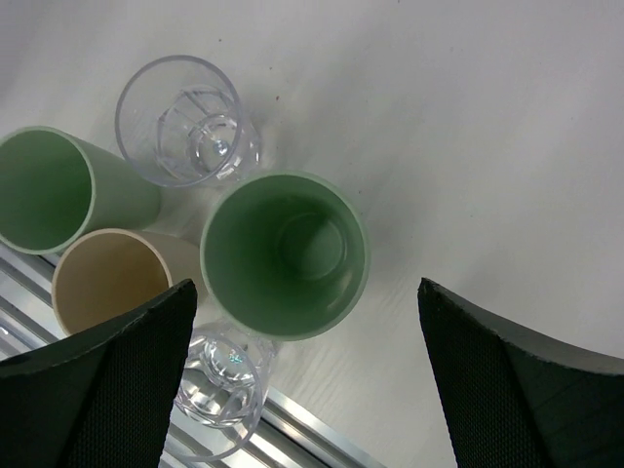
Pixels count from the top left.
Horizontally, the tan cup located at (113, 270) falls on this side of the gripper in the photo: left
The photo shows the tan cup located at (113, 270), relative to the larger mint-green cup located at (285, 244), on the left.
